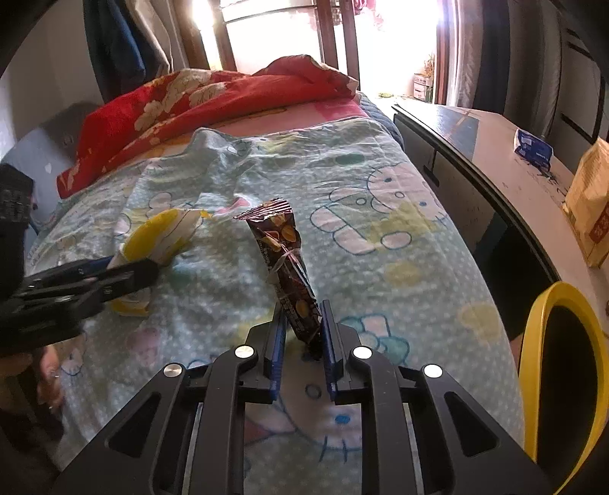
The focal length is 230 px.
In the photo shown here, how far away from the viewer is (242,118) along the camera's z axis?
372 mm

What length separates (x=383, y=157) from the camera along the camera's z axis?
21.5 cm

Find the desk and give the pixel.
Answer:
[506,160]

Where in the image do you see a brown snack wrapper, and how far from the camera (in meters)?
[281,259], 0.103 meters

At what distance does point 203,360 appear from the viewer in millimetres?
114

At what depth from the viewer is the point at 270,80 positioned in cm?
37.9

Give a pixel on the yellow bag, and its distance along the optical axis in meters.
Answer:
(160, 236), 0.139 meters

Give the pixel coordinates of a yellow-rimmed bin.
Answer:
(533,342)

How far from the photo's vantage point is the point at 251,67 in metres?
1.16

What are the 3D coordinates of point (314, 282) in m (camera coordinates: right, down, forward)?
(0.007, 0.019, 0.138)

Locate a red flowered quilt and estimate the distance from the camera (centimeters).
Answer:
[190,99], 42.3 centimeters

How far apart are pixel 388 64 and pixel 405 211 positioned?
263.8cm

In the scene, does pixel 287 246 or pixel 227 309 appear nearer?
pixel 287 246

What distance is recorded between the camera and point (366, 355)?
77 millimetres

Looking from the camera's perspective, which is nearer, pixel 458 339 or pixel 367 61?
pixel 458 339

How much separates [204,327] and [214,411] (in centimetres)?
8.4

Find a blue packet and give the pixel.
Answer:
(533, 148)

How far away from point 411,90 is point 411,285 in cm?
302.4

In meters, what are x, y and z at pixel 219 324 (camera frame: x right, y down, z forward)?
(-0.049, 0.044, 0.127)

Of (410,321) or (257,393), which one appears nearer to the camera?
(257,393)

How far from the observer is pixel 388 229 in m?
0.16

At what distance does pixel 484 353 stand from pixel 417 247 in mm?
82

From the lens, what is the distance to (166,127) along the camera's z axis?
366 mm
